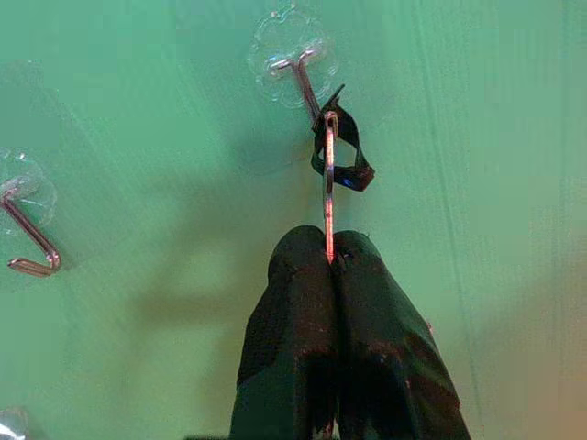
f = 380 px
20 centimetres — is pixel column 217, row 222 closer than that to the camera? yes
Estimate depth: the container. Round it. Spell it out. can't see any container
16 centimetres: is the thin flat metal key farther than that from the camera? no
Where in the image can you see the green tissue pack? not found
